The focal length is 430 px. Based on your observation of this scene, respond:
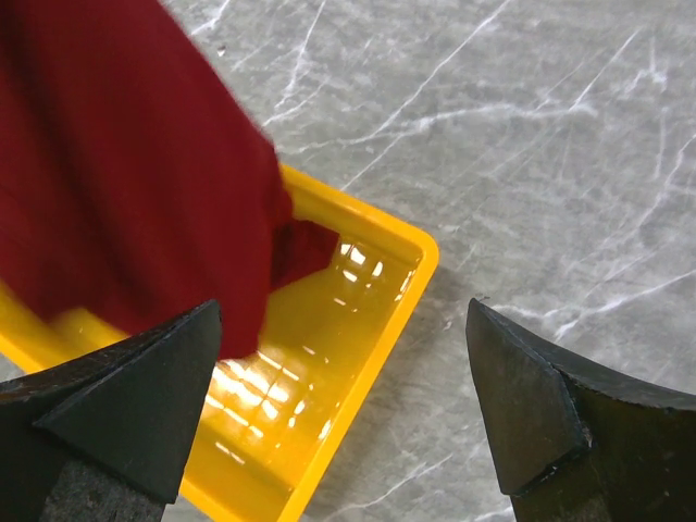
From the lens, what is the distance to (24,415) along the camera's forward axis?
0.208 ft

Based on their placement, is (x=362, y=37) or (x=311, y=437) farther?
(x=362, y=37)

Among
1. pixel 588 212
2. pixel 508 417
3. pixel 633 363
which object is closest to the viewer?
pixel 508 417

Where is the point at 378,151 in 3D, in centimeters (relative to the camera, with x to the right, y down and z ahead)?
(2.1, -10.0, 39.9)

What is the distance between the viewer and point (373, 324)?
0.36 m

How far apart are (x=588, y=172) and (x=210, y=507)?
39.5 centimetres

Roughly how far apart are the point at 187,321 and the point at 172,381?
0.02 m

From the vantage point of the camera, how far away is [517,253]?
0.36 m

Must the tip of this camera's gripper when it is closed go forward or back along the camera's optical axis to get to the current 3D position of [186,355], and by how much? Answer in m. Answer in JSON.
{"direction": "back", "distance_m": 0.029}

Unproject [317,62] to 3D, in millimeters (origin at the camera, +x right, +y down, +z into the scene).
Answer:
(-40, -199, 430)

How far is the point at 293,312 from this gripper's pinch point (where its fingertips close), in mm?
236

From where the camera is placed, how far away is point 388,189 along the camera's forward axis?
0.39 meters

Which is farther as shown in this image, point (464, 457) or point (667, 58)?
point (667, 58)

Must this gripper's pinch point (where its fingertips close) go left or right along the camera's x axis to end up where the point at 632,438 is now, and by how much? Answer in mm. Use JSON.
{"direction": "right", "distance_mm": 44}

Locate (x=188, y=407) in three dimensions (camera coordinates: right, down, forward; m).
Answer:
(-0.048, 0.042, 0.122)

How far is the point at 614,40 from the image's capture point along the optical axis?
0.39 meters

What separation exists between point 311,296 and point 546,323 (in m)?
0.20

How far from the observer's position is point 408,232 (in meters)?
0.31

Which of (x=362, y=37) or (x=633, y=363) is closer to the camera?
(x=633, y=363)

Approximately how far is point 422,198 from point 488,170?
0.06 m

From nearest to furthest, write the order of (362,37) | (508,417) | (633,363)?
(508,417) → (633,363) → (362,37)

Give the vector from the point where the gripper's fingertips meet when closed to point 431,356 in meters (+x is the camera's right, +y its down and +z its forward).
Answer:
(0.067, 0.062, 0.202)

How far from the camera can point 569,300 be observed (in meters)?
0.34

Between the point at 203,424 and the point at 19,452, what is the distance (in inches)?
13.32

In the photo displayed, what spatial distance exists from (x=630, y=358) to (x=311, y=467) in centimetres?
25.4

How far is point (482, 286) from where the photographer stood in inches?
14.07

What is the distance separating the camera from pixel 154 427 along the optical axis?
0.10m
